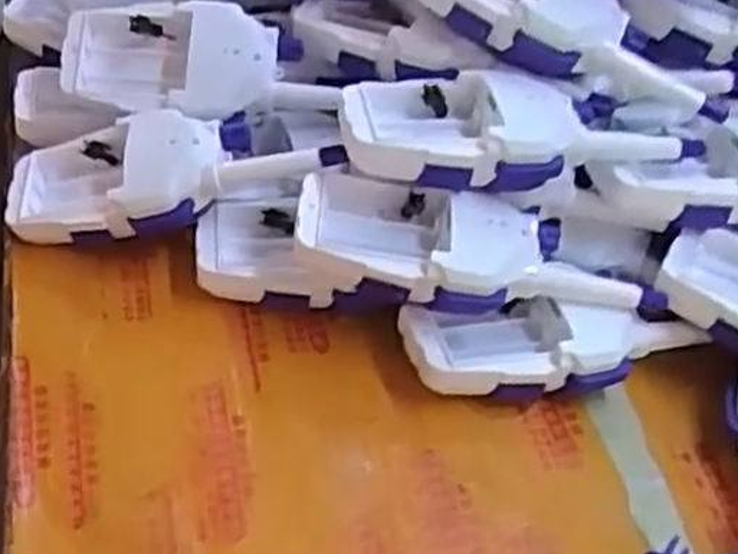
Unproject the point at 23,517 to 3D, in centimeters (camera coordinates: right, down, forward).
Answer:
(-13.8, 9.6, 37.5)

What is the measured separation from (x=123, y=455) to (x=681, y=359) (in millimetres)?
269

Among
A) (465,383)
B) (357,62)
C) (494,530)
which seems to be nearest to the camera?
(494,530)

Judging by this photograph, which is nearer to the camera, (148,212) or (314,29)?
(148,212)

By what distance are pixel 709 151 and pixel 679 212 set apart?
0.152ft

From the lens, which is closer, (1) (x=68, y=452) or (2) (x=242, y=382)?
(1) (x=68, y=452)

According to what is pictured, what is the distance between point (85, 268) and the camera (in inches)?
18.67

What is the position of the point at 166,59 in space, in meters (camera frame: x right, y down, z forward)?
(-0.107, -0.114, 0.510)

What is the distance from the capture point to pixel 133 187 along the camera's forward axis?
460 mm

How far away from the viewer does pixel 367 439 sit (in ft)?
1.408

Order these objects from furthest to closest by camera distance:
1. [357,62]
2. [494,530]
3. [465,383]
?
1. [357,62]
2. [465,383]
3. [494,530]

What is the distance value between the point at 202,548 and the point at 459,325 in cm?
16.2

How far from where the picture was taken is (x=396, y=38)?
0.503m

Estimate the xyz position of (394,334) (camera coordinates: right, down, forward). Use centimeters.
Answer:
(1.2, 2.8, 46.2)

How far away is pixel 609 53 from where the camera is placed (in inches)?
18.96

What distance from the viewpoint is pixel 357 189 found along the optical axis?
46.3cm

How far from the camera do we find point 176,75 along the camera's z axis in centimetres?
50.5

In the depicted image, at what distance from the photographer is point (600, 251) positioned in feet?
1.620

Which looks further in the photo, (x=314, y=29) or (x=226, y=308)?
(x=314, y=29)

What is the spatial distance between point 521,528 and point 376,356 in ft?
0.347

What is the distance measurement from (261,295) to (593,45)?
197 millimetres

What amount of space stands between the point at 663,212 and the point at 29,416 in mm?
306

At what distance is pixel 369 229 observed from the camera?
45.8 centimetres
